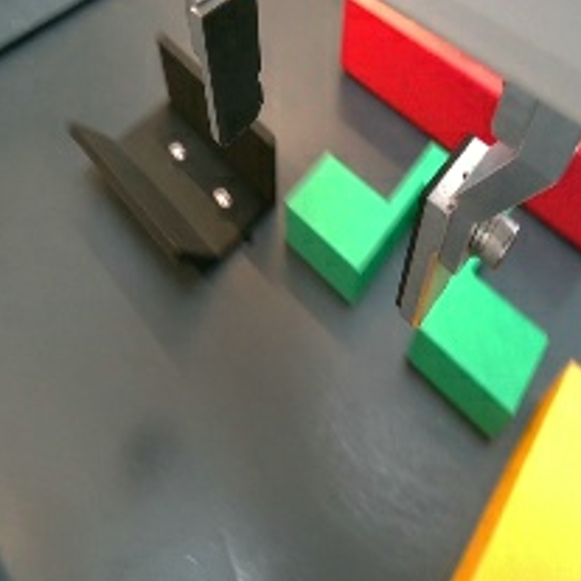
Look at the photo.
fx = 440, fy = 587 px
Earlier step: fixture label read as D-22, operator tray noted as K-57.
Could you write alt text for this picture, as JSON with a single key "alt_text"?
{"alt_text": "Robot gripper fingers above a dark grey surface with a black bracket and green, red and yellow pieces"}
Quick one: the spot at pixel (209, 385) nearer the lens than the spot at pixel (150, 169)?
Yes
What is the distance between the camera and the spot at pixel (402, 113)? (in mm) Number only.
360
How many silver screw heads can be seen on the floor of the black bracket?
Two screw heads
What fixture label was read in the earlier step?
The fixture label was read as D-22.
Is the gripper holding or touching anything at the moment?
Nothing is clamped between its two fingers, though the right finger is right by the green piece and may be touching it.
